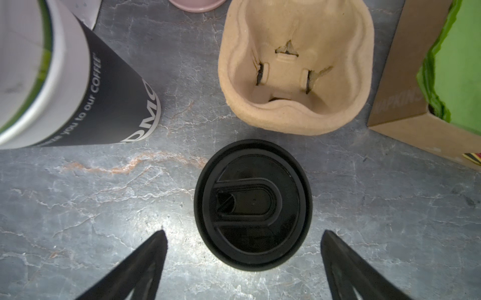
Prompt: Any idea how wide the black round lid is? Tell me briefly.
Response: About 8.7 centimetres across.

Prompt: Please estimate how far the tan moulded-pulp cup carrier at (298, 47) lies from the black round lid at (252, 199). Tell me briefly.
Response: Estimated: 13.3 centimetres.

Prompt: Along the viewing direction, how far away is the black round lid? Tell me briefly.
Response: Looks like 12.1 centimetres.

